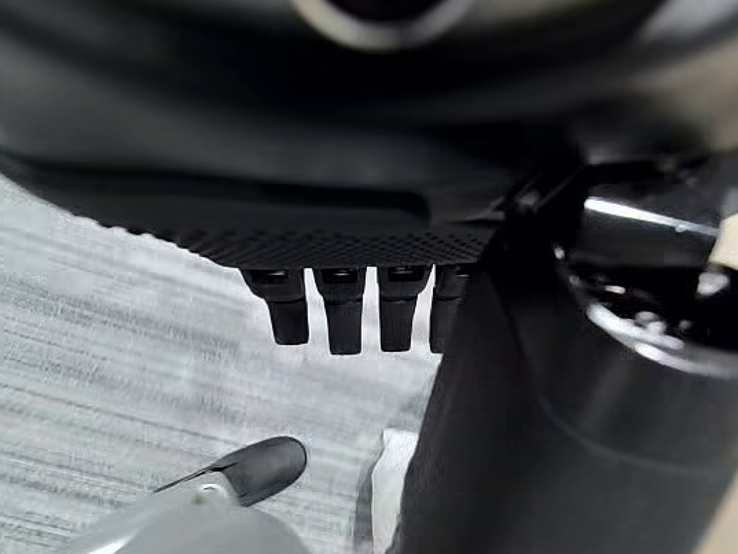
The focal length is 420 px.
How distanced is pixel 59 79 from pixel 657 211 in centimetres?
7.7

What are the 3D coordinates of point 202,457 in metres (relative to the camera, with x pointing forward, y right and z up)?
(0.559, -0.228, -0.248)

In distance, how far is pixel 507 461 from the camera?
0.06m

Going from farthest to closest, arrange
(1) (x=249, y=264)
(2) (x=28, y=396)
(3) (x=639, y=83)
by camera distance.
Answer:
(2) (x=28, y=396) > (1) (x=249, y=264) > (3) (x=639, y=83)

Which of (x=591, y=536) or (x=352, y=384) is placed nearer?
(x=591, y=536)

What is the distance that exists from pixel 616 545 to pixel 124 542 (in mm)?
162

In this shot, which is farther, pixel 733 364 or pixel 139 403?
pixel 139 403

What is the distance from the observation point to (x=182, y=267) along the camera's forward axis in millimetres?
664

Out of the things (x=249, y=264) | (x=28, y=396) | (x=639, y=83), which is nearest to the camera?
(x=639, y=83)

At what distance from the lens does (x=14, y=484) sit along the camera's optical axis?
50.3 centimetres

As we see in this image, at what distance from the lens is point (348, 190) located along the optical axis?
0.06 meters

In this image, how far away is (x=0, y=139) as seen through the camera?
58 mm

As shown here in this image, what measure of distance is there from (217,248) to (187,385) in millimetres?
580

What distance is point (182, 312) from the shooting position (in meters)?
0.63

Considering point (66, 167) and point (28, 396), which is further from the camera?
point (28, 396)

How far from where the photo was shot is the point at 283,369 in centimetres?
63.2

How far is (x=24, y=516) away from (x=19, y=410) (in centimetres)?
13.0

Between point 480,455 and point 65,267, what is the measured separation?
71.6 cm

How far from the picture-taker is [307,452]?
23.09 inches

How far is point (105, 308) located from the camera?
606mm

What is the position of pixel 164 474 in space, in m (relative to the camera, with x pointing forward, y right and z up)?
(0.541, -0.272, -0.264)

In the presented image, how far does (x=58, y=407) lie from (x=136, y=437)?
0.351ft

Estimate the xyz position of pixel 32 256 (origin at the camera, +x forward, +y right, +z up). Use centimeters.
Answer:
(61.3, -48.4, 2.8)
